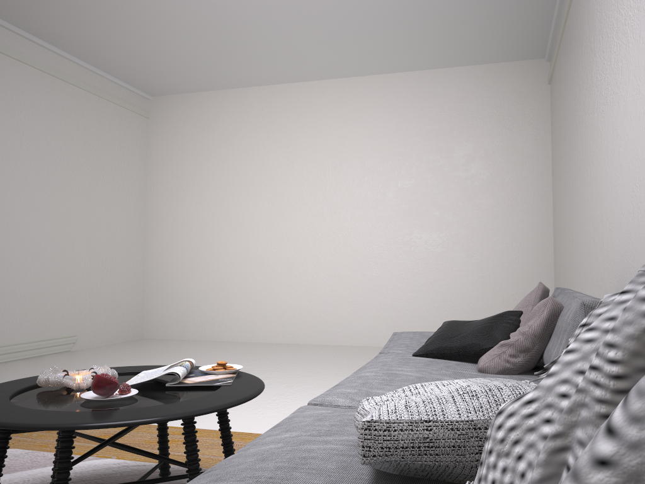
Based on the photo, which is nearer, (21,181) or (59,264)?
(21,181)

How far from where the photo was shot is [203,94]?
728 cm

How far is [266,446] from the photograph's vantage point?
47.9 inches

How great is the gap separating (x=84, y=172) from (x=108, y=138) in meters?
0.62

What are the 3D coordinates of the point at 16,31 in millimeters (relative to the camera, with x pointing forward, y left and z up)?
(5390, 3170, 2041)

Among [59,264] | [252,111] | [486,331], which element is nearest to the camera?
[486,331]

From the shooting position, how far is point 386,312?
6471 mm

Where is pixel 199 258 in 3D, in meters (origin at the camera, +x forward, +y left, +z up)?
(7.16, 1.86, -0.21)

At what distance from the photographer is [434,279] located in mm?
6343

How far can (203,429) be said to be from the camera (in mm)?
2959

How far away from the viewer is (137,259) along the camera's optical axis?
284 inches

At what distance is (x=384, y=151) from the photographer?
21.6 ft

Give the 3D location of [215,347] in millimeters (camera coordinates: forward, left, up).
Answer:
(6385, 1484, -1200)

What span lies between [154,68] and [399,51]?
2830 mm

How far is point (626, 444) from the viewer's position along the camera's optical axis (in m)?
0.35

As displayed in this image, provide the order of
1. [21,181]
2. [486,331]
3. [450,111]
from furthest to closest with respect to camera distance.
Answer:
[450,111] > [21,181] > [486,331]

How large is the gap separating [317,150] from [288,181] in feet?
1.71

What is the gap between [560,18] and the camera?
16.6ft

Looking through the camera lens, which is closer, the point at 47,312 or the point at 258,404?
the point at 258,404

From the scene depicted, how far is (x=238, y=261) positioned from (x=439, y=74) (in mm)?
3308

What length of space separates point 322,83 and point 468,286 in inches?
118

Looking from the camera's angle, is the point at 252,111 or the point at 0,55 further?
the point at 252,111

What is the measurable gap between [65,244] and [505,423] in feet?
20.6
